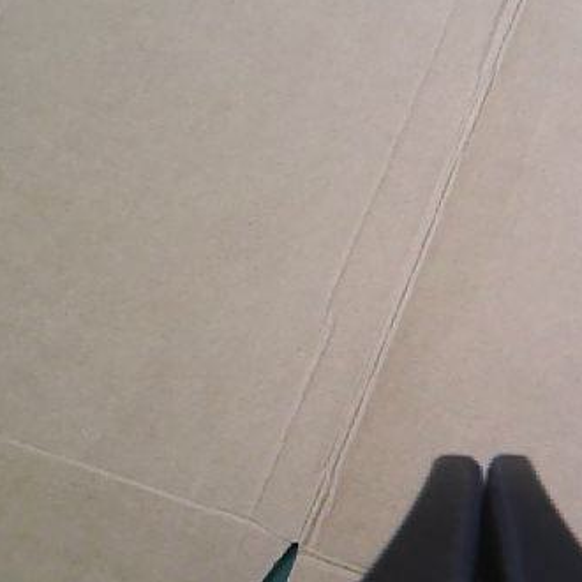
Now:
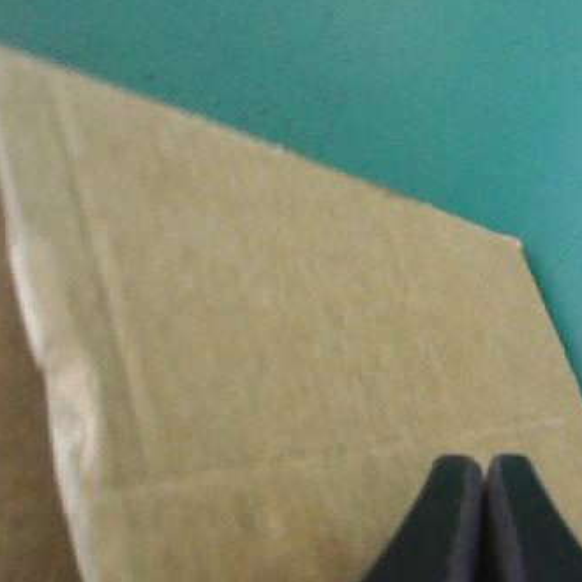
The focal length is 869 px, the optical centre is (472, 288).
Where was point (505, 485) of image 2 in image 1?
on the gripper
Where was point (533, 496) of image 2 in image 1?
on the gripper
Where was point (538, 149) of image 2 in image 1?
out of view
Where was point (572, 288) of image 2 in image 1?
out of view
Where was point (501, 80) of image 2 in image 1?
out of view
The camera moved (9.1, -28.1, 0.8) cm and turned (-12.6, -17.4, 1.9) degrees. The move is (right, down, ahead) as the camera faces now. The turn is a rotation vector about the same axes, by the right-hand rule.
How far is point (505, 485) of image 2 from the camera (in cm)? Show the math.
Match in image 1: it moves with the camera, so can't triangulate
Depth by eye ~ 10.7 cm
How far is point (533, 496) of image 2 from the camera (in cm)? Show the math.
Match in image 1: it moves with the camera, so can't triangulate
Depth by eye ~ 10.5 cm
